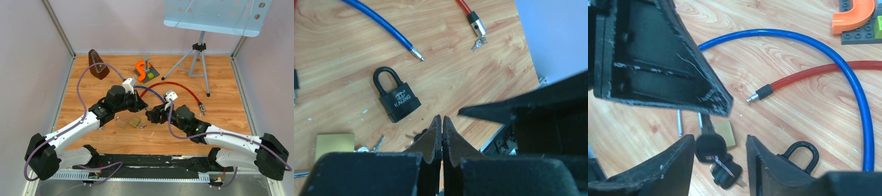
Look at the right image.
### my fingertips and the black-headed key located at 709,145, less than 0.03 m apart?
Yep.

